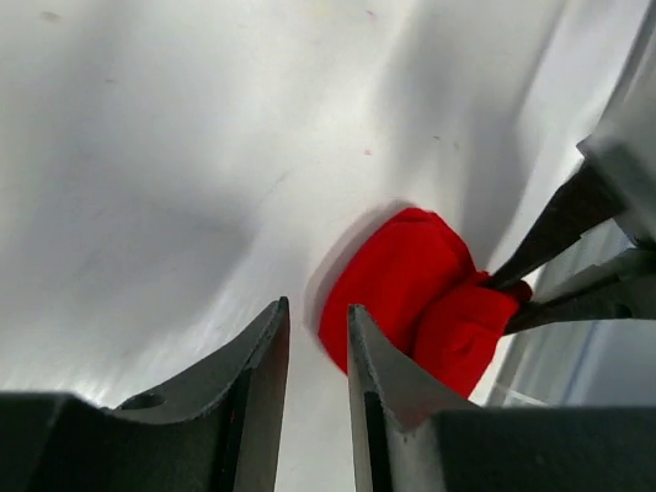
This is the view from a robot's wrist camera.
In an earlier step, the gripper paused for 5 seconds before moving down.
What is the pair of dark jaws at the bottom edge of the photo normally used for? They are normally used for gripping and picking up objects.
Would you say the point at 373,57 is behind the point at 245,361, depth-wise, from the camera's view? yes
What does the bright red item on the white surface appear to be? It appears to be a folded or bunched piece of red fabric.
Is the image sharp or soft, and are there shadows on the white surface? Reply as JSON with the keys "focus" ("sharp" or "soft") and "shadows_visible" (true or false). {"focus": "soft", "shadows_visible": true}
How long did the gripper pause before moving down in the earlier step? It paused for 5 seconds.
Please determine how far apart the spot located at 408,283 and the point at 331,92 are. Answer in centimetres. Looks like 9.1 centimetres.
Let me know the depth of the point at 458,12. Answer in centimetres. 23.1 centimetres, roughly.
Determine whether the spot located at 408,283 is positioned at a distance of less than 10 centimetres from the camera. no
